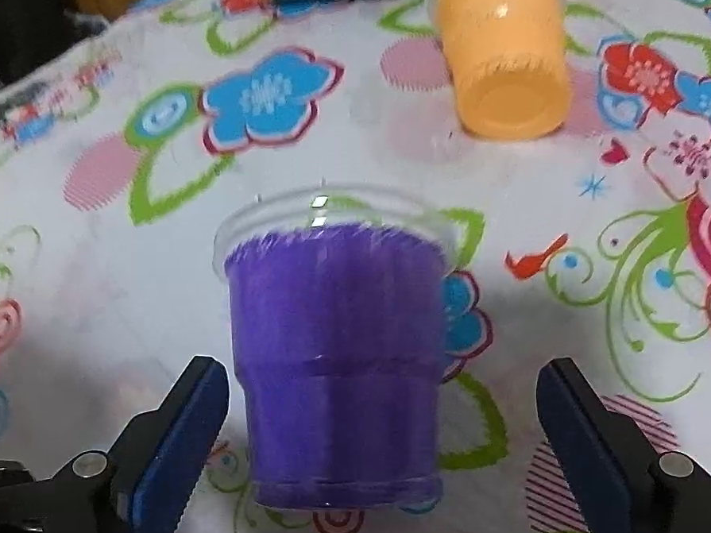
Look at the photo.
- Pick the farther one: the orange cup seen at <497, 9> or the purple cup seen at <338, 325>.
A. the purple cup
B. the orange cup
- B
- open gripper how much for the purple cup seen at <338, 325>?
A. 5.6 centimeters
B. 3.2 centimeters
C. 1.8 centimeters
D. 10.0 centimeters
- A
